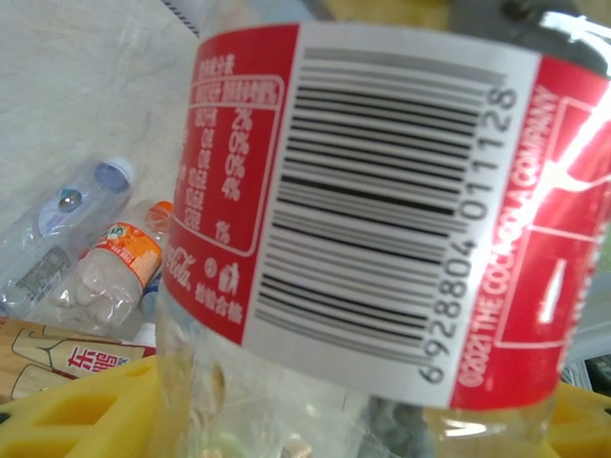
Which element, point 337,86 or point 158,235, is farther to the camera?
point 158,235

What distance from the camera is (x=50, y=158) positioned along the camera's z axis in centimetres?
37.8

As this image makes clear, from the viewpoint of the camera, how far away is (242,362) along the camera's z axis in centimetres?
5.9

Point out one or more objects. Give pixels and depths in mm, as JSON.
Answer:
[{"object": "orange-label bottle", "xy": [119, 262], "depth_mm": 306}, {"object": "blue-capped bottle", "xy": [76, 196], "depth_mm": 364}]

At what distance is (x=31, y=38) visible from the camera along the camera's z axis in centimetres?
44.5

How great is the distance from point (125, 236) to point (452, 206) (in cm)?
32.3

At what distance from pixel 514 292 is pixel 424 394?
1.9cm

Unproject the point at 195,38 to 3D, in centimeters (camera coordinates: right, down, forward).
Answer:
(-18.9, -34.5, 66.9)

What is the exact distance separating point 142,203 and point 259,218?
1.312ft

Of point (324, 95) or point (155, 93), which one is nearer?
point (324, 95)

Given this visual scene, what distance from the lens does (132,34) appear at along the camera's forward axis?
0.566 metres

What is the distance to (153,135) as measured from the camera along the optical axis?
1.579 feet

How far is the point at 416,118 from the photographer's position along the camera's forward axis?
5.0cm

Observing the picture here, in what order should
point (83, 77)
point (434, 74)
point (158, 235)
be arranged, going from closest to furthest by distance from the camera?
point (434, 74), point (158, 235), point (83, 77)

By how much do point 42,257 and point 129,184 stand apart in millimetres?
125

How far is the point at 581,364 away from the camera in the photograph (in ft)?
1.211

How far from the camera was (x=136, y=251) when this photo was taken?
322mm

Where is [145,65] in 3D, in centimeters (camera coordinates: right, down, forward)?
(-22.8, -24.3, 54.7)
